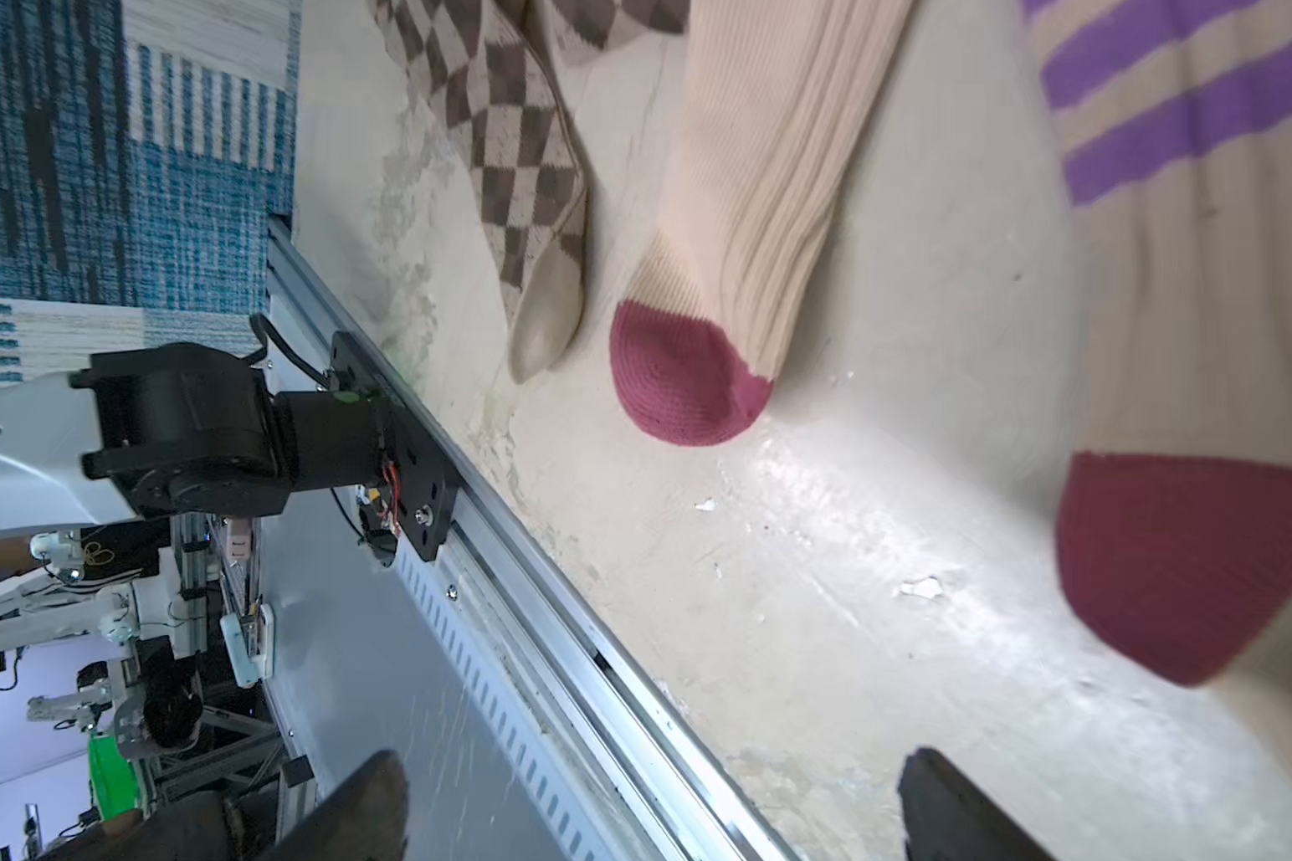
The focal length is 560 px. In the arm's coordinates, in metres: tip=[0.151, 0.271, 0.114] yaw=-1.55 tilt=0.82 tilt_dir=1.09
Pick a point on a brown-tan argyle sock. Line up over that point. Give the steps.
Brown-tan argyle sock: at (609, 8)
Spot straight below the gripper: (893, 622)
Offset right in the picture ≈ -0.099 m
Offset up in the picture ≈ 0.192 m
Picture right, in the arm's axes = (cos(yaw), sin(yaw)) = (cos(-1.55), sin(-1.55)) = (0.021, -1.000)
Picture up, in the arm's axes = (-sin(yaw), cos(yaw)) = (1.000, 0.021)
Move = offset right * picture right + offset up * picture up = -0.099 * (0.021, -1.000) + 0.192 * (1.000, 0.021) = (0.190, 0.103) m
Goal = tip + move = (0.151, 0.271) + (0.190, 0.103) = (0.341, 0.374) m
Length of the move = sqrt(0.190^2 + 0.103^2) = 0.216 m
Lined up before the move (within 0.02 m)? 0.216 >= 0.02, so no
